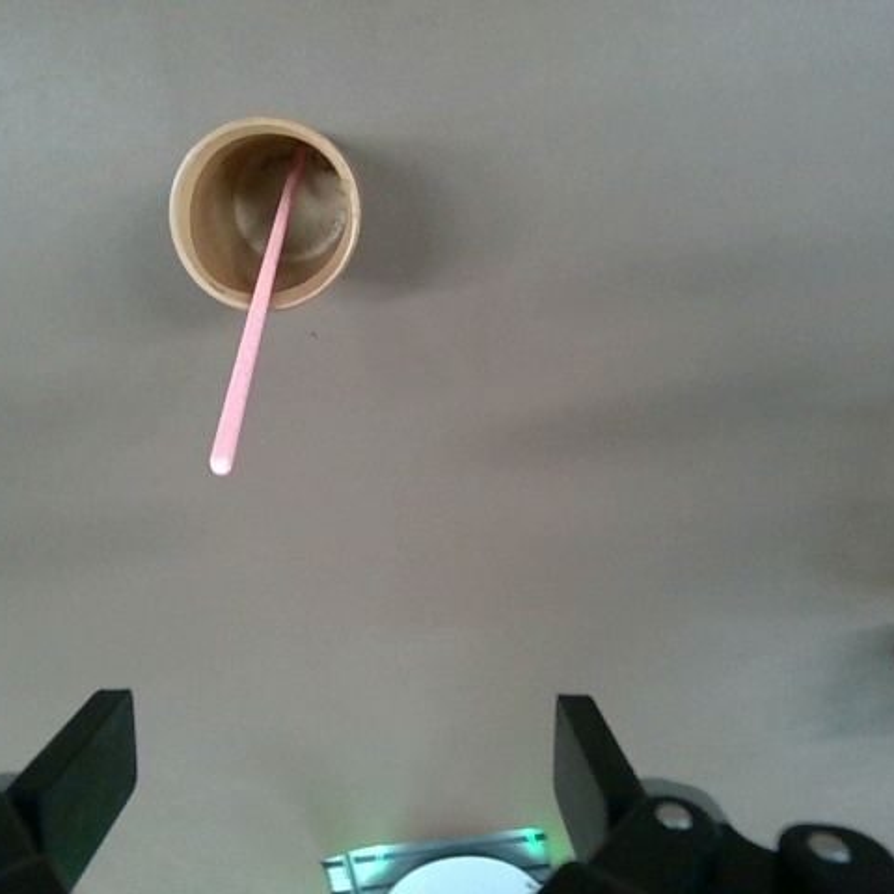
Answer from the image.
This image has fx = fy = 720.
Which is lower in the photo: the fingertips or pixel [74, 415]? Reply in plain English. The fingertips are lower in the photo.
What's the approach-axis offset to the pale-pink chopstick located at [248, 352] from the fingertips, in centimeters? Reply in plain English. In the gripper's forward direction, the gap from the tips to the pale-pink chopstick located at [248, 352] measures 14.4cm.
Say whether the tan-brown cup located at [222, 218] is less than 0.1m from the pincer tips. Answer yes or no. no
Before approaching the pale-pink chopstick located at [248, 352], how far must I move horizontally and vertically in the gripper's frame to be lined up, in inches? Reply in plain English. To center the pale-pink chopstick located at [248, 352] on the tool axis, the gripper moves 2.0in left and 3.3in up.
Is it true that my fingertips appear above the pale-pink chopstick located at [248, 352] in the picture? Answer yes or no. No.
